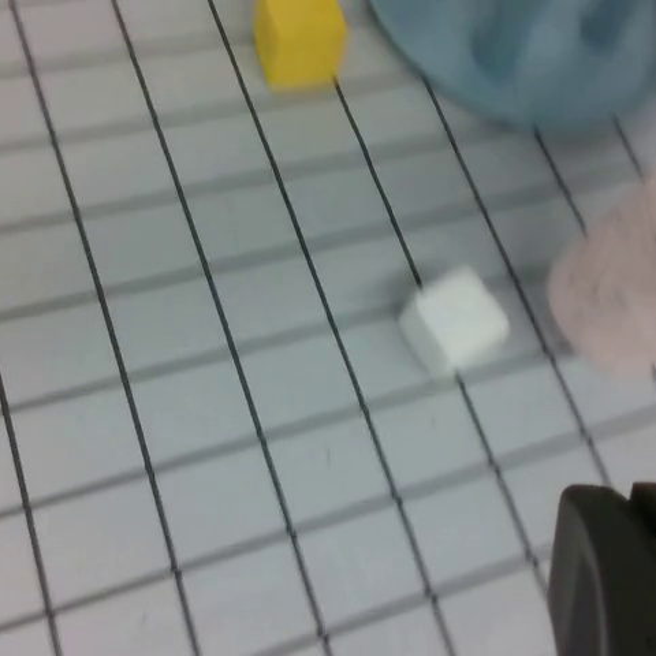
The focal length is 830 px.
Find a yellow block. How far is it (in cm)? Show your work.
Location: (299, 33)
Opposite edges: (256, 45), (345, 45)
Size in pixels = 345 − 256 = 89 px
Physical size ≈ 4.8 cm
Depth = focal length × physical size ÷ size in pixels = 830 × 4.8 ÷ 89 = 44.8 cm
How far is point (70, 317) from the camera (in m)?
0.372
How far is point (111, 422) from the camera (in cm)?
35.6
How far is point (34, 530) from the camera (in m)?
0.333
